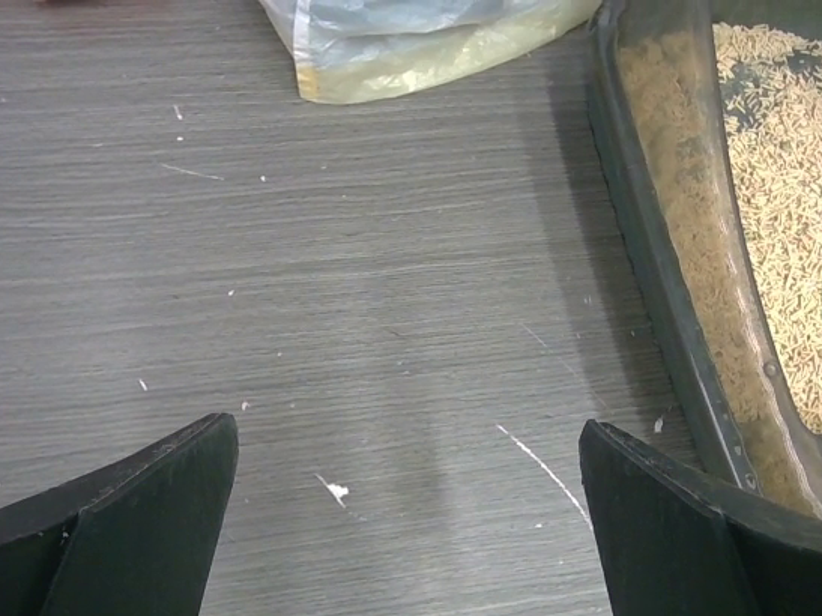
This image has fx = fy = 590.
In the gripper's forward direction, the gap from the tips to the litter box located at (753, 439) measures 2.5 inches.
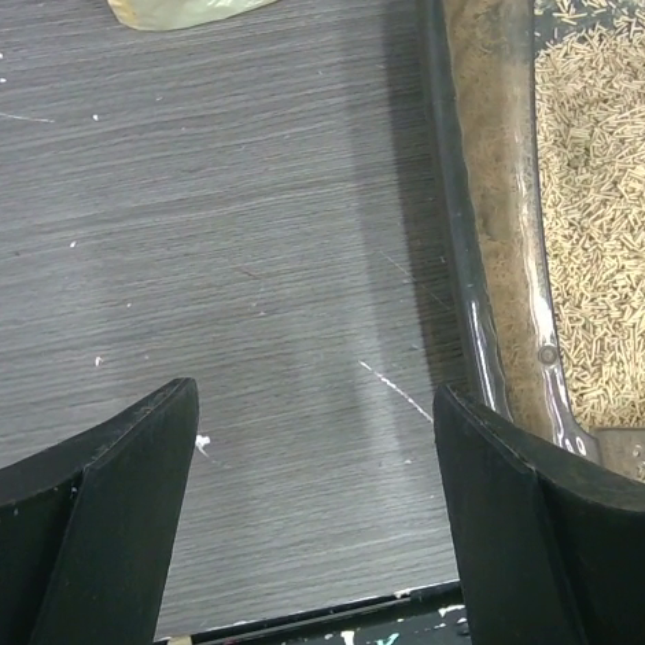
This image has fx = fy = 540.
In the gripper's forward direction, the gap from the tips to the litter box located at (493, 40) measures 5.7 inches.
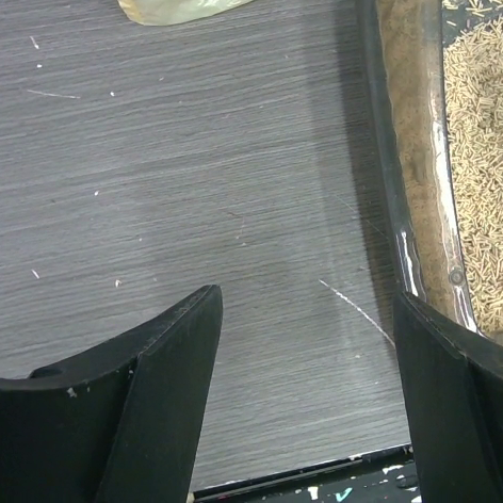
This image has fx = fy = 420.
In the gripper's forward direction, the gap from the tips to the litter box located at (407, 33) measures 5.5 inches.
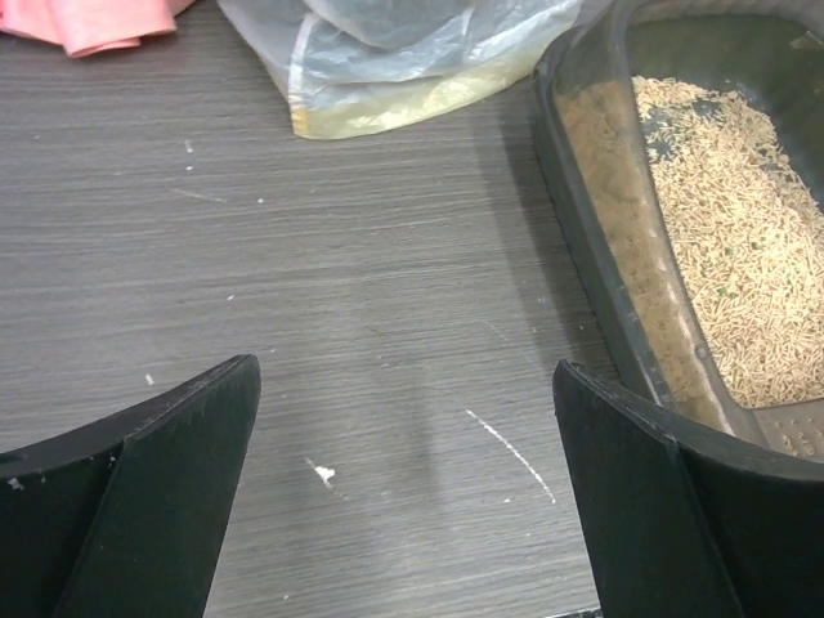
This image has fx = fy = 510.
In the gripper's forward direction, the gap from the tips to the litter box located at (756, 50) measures 12.8 inches.
